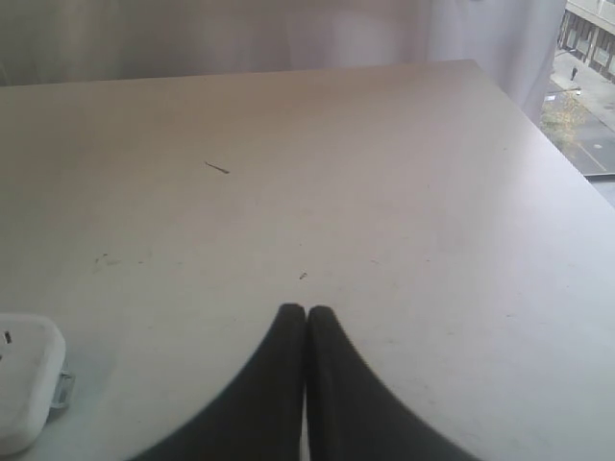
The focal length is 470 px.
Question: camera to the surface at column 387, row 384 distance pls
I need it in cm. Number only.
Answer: 26.8

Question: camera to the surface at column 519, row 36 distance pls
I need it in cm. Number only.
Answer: 69.4

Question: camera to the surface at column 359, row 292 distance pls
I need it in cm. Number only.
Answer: 32.7

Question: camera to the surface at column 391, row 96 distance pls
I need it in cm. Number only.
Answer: 58.7

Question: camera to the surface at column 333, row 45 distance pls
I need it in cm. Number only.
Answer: 70.0

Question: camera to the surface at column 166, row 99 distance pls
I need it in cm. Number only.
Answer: 63.2

